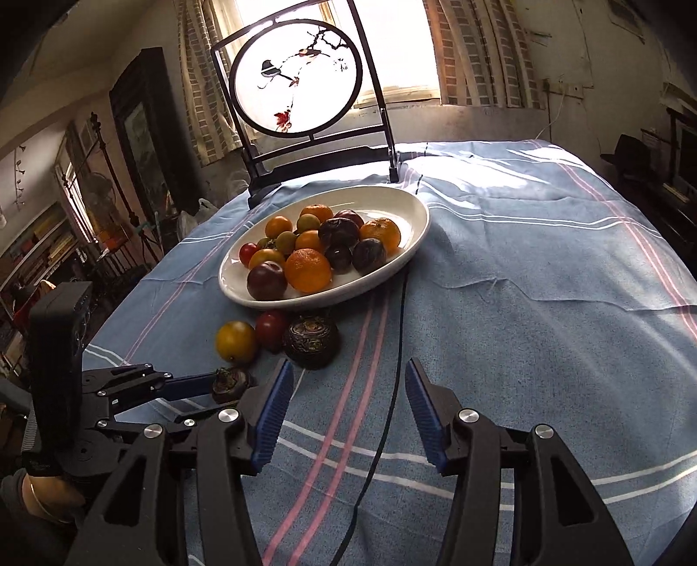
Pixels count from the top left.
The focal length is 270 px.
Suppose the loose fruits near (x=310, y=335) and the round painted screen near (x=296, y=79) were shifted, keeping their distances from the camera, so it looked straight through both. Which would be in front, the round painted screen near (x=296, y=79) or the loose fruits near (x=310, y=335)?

The loose fruits.

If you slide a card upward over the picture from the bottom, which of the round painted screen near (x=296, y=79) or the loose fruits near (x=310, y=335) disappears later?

The round painted screen.

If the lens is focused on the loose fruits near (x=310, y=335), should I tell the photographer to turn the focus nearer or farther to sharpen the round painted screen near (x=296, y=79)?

Farther.

